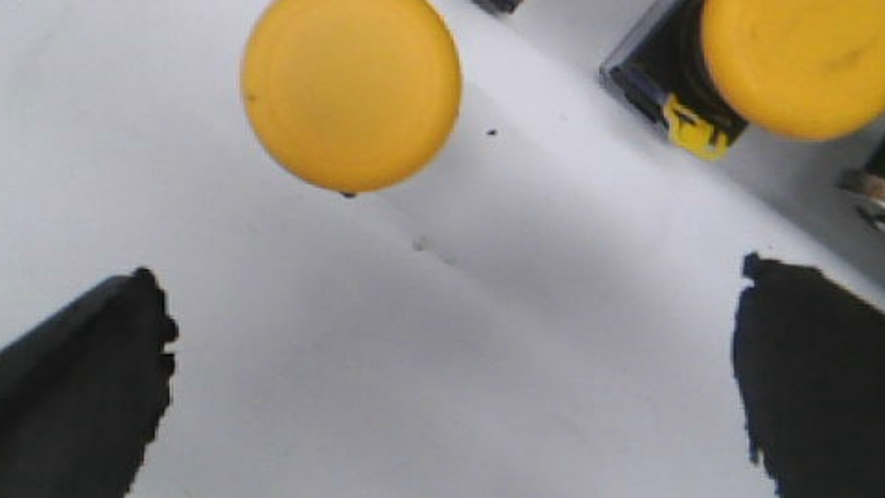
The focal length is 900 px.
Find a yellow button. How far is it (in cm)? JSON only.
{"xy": [349, 74], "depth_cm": 15.5}
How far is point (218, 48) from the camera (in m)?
0.228
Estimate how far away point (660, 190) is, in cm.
23.5
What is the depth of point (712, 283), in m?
0.236
